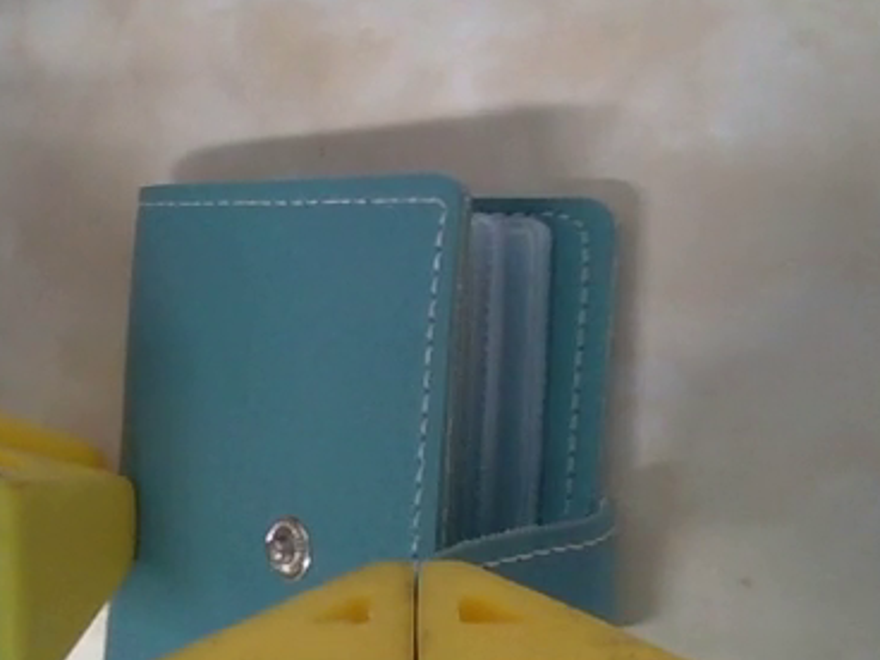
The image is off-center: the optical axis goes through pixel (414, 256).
1. In the camera frame (x right, y down, z forward), what are the coordinates of the wallet if the origin is placed at the point where the gripper's fingertips meet? Use centimeters.
(-0.6, -2.2, 2.9)
2. From the spot where the gripper fingertips meet, where is the silver snap? I want three numbers in centimeters, along the camera axes x right, y down, z forward.
(-1.8, 0.5, 3.6)
